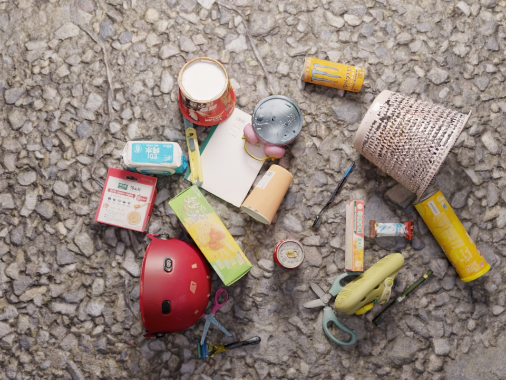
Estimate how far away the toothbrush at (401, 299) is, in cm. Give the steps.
Edge pixels: (373, 323), (431, 270)
Actual span across the line of sight ~ 18.3 cm
Span in pixels = sqrt((431 - 373)**2 + (323 - 270)**2) = 79 px
Focal length ~ 480 px
Depth = focal length * actual span / span in pixels = 480 * 18.3 / 79 = 111.2 cm
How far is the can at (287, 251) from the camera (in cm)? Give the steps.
Edge pixels: (273, 254), (304, 254)
Actual span across the line of sight ~ 7.1 cm
Span in pixels = 304 - 273 = 31 px
Depth = focal length * actual span / span in pixels = 480 * 7.1 / 31 = 109.9 cm
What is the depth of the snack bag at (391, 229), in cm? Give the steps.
Edge pixels: (369, 229), (413, 230)
Actual span across the line of sight ~ 10.3 cm
Span in pixels = sqrt((413 - 369)**2 + (230 - 229)**2) = 44 px
Depth = focal length * actual span / span in pixels = 480 * 10.3 / 44 = 112.4 cm
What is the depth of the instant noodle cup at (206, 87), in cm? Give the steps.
Edge pixels: (206, 57), (206, 126)
Actual span across the line of sight ~ 15.7 cm
Span in pixels = 126 - 57 = 69 px
Depth = focal length * actual span / span in pixels = 480 * 15.7 / 69 = 109.2 cm
